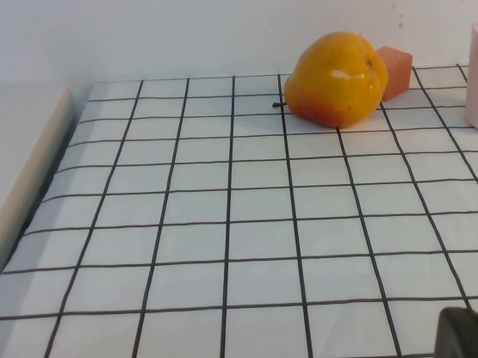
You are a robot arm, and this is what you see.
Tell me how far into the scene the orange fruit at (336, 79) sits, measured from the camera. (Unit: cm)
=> Looks like 44.1 cm.
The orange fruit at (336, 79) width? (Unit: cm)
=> Approximately 8.2 cm.
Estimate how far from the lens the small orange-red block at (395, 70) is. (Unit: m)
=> About 0.516 m from the camera.
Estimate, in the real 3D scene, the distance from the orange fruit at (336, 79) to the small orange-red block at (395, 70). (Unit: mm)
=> Straight line: 103 mm.
